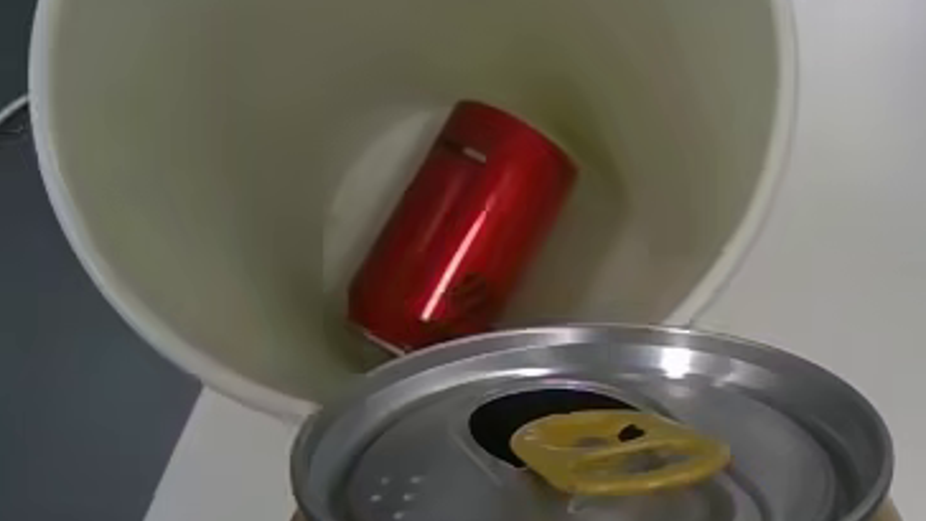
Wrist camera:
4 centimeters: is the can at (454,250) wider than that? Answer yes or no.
Yes.
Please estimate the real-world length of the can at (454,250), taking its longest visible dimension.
11.3 centimeters.
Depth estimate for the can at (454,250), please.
42.5 centimeters.
